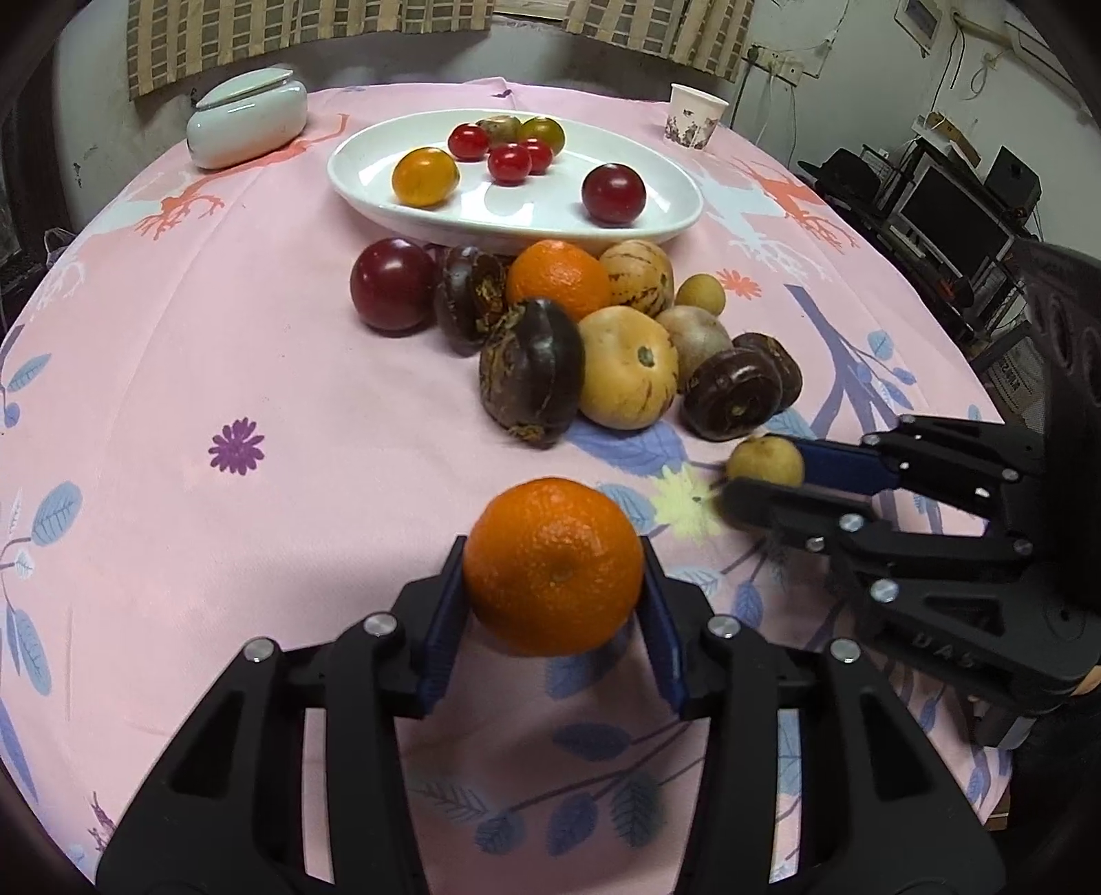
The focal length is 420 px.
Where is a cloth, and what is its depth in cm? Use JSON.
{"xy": [227, 464], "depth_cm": 12.3}
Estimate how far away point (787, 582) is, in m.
0.138
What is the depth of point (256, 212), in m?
0.208
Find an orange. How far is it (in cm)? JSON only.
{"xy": [552, 557], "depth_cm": 9.0}
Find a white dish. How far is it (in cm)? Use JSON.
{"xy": [506, 206], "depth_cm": 23.8}
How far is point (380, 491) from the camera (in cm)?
13.3
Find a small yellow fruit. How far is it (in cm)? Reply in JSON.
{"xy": [770, 458], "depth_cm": 13.4}
